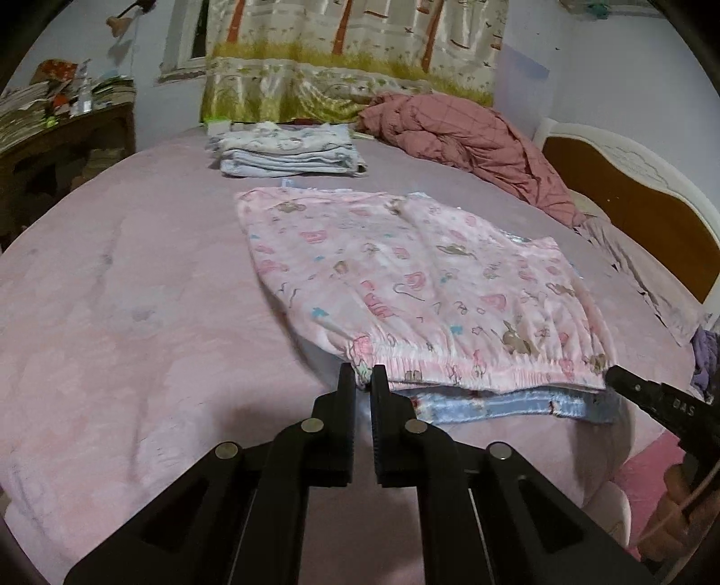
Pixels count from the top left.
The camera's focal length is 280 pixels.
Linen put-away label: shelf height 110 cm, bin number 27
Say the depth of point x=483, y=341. 192 millimetres.
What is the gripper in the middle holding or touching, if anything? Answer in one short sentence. Its tips appear to be at the gathered edge of the pink patterned garment.
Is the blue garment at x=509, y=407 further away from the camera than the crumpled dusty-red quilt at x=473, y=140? No.
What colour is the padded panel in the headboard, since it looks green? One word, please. Brown
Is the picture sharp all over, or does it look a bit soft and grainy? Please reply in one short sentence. It looks a bit soft and grainy, with dark, curved corners.
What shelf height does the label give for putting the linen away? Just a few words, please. 110 cm
